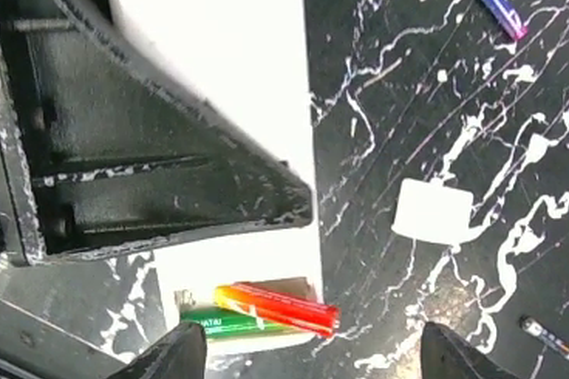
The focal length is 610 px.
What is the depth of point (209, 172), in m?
0.177
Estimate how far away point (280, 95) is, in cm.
17.9
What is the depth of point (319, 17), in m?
0.361
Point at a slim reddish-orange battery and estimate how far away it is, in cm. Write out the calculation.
Position in the image: (243, 297)
Edges: (215, 289), (337, 323)
Size in the image = sqrt((337 - 215)**2 + (323 - 289)**2) = 127 px
Real size ~ 4.2 cm
Depth = focal length * real size / size in the image = 610 * 4.2 / 127 = 20.2 cm
